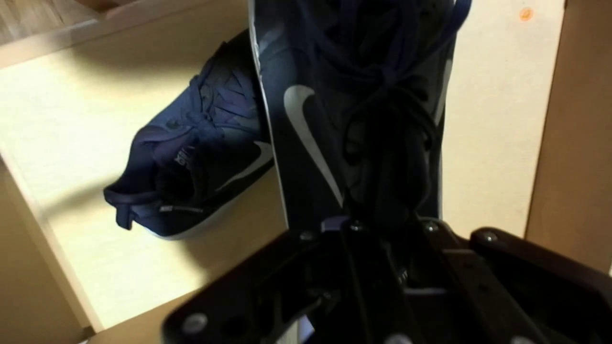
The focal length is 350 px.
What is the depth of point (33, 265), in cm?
43.3
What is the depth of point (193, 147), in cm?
33.0
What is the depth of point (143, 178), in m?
0.34
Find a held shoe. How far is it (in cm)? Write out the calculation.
Location: (201, 158)
Endpoints: (163, 110), (246, 189)
Size in pixels = sqrt((246 - 163)^2 + (189 - 110)^2) = 115 px
True size ≈ 11.1 cm
Distance = focal length * true size / size in pixels = 350 * 11.1 / 115 = 33.8 cm
